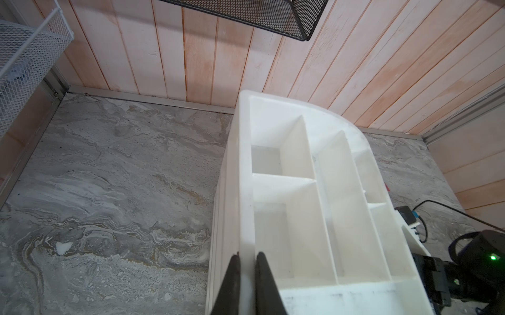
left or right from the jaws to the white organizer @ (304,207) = right
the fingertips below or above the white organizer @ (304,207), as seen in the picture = below
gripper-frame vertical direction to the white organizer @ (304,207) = down
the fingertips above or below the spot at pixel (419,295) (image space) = above
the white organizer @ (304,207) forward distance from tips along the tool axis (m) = 0.064
